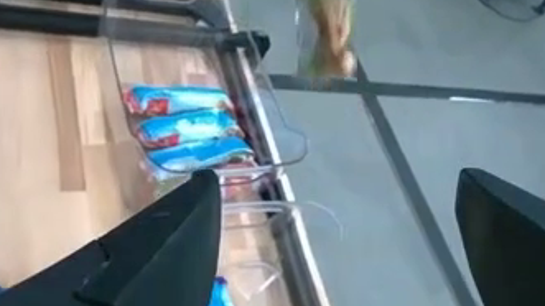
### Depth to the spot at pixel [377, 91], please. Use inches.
The camera is 88 in from the spot at pixel [377, 91].

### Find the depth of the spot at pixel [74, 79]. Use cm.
59 cm.

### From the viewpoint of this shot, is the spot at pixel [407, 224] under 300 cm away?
yes

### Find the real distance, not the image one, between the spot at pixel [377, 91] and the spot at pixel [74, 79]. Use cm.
That's roughly 177 cm.

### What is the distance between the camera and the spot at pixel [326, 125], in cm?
The depth is 197 cm.

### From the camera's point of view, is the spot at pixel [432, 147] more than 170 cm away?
yes

